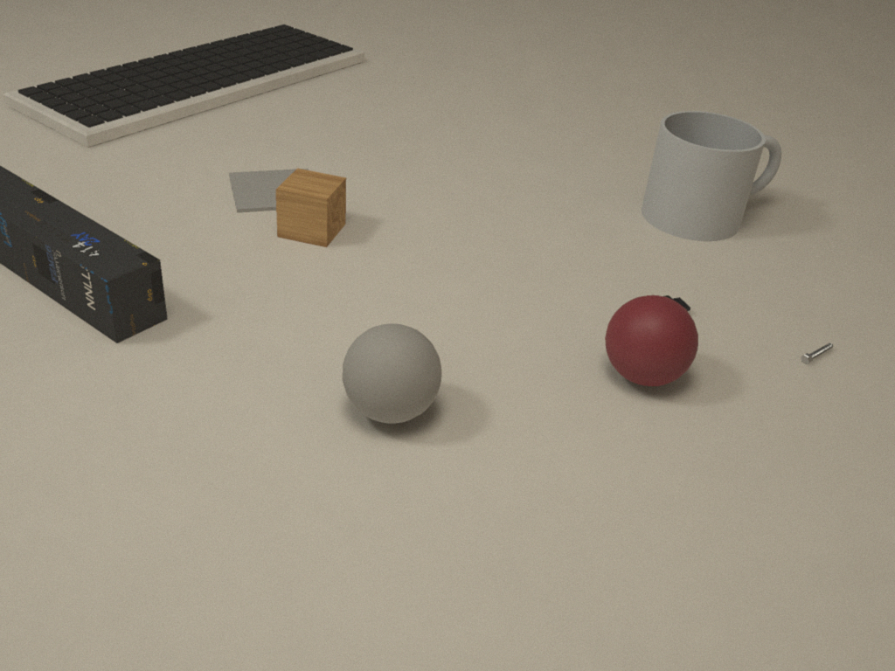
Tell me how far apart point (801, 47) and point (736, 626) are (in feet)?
3.322

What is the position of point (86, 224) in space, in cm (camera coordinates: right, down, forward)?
(-23.6, -7.3, 58.6)

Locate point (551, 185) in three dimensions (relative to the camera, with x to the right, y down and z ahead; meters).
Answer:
(0.093, -0.133, 0.797)

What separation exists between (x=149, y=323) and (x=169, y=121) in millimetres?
340

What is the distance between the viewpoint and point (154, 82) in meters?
0.879

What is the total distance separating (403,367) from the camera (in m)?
0.484

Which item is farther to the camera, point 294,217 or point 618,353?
point 294,217

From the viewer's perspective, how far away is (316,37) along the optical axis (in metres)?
1.035

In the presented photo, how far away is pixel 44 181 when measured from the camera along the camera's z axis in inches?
28.71

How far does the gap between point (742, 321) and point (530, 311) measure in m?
0.152

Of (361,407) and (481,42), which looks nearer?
(361,407)

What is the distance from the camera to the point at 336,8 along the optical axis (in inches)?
47.05

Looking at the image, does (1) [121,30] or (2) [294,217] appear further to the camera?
(1) [121,30]

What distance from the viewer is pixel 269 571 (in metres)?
0.424

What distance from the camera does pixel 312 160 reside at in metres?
0.801

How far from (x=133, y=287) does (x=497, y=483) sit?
255mm

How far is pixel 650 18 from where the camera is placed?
127.3 cm
